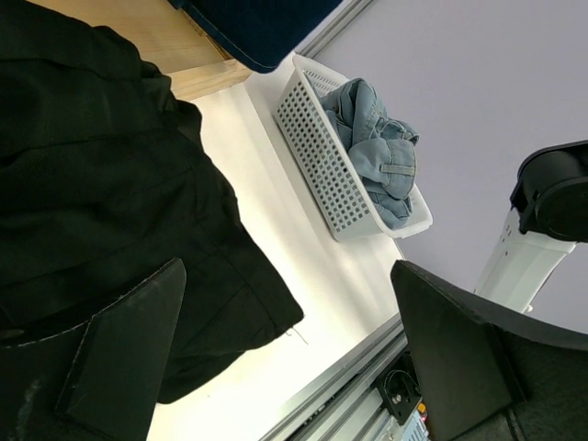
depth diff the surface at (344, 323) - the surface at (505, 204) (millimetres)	-226
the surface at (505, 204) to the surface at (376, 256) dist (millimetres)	310
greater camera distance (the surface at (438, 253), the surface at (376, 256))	surface at (438, 253)
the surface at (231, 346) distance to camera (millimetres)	295
